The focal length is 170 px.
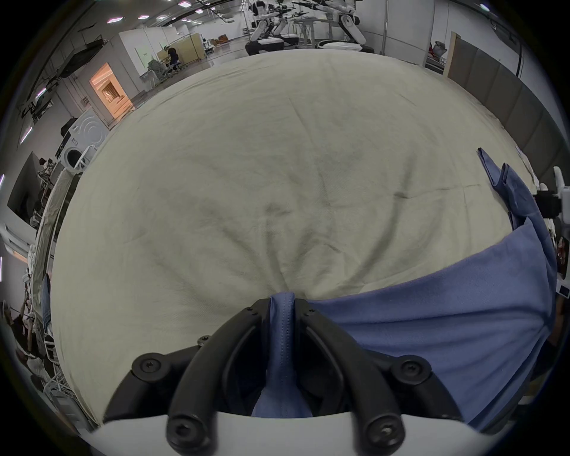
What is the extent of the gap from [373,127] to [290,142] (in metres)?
0.097

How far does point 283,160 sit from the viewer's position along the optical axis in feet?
0.453

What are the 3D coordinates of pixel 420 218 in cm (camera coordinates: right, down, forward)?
(10.4, -0.8, 10.2)

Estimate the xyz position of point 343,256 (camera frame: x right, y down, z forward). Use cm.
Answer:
(3.8, 1.8, 10.4)

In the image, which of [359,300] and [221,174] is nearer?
[359,300]

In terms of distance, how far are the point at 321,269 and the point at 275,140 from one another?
0.126 meters

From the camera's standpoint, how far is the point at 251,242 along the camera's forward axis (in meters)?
0.110

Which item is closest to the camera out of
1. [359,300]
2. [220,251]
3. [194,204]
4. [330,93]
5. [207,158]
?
[359,300]

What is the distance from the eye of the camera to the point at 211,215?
0.409ft

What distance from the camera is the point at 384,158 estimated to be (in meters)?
0.128

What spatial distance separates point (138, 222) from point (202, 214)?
93mm

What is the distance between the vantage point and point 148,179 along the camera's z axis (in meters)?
0.163

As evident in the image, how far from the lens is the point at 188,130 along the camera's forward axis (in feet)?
0.636

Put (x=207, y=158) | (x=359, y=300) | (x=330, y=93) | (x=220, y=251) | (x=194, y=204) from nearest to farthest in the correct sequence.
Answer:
(x=359, y=300)
(x=220, y=251)
(x=194, y=204)
(x=207, y=158)
(x=330, y=93)

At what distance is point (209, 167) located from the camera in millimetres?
148

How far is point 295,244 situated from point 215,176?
0.319 feet

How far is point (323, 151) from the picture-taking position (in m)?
0.138

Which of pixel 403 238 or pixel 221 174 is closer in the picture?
pixel 403 238

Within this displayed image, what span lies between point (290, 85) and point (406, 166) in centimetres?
23.0

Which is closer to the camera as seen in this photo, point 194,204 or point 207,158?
point 194,204

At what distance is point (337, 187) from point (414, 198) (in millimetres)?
67

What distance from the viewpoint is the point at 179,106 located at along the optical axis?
0.855 feet

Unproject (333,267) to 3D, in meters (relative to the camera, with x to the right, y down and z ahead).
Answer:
(0.031, 0.024, 0.103)
